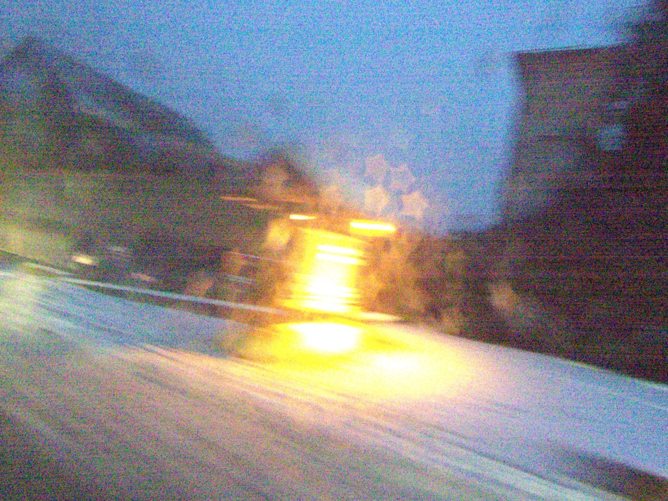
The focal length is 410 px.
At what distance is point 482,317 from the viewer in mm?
9331

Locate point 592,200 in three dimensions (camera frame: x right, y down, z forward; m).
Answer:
(6.27, -1.17, 9.68)

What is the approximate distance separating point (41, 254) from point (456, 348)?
18780 millimetres

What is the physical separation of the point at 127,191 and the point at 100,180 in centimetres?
159

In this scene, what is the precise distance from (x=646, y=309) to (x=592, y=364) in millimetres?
1296

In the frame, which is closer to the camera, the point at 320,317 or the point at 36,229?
the point at 320,317

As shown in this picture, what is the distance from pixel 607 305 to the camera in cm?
695

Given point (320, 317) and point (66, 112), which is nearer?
point (320, 317)

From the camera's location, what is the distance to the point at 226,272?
987 centimetres

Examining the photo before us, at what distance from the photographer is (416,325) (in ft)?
32.5

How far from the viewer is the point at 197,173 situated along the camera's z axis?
14.2 m

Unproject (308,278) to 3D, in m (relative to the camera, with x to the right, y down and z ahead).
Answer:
(-0.36, 0.39, 5.87)

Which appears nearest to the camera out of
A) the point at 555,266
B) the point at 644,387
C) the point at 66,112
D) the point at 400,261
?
the point at 644,387

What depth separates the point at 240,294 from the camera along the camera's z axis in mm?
9537

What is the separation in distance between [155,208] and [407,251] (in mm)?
9367

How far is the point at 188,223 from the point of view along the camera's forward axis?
46.8 feet

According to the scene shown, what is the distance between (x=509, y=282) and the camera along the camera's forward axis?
8201 millimetres

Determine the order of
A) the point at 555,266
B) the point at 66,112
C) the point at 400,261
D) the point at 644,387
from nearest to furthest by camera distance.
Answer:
1. the point at 644,387
2. the point at 555,266
3. the point at 400,261
4. the point at 66,112

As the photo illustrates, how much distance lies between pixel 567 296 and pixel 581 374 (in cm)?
183

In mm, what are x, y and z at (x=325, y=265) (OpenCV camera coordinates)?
(-128, 218, 6204)

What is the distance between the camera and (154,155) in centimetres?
1529

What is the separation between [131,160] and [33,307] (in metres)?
10.6

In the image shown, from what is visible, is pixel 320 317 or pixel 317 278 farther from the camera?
pixel 320 317
